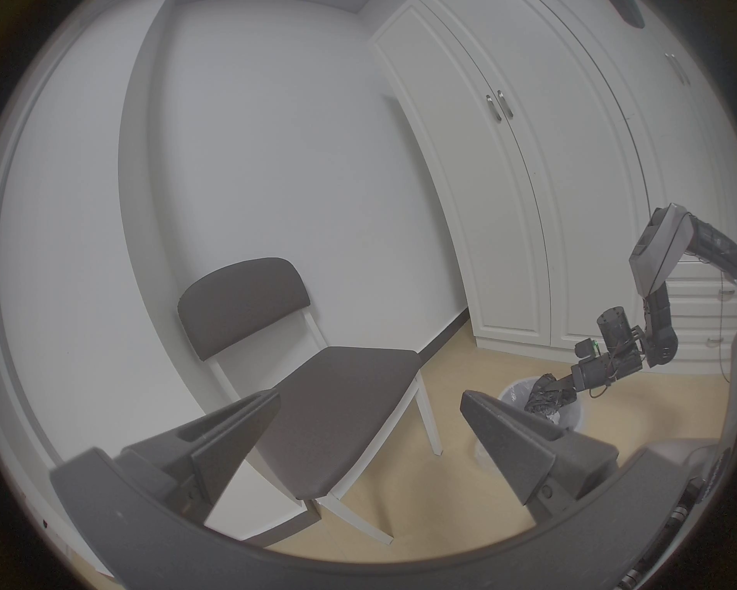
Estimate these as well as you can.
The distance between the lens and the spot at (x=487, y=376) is 31.7 inches.
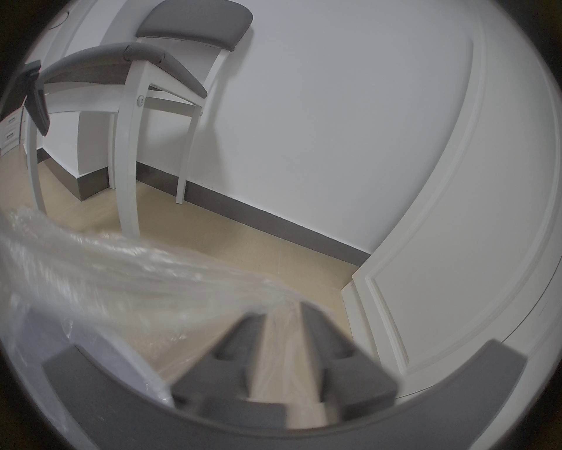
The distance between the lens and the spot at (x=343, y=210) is 23.9 inches.
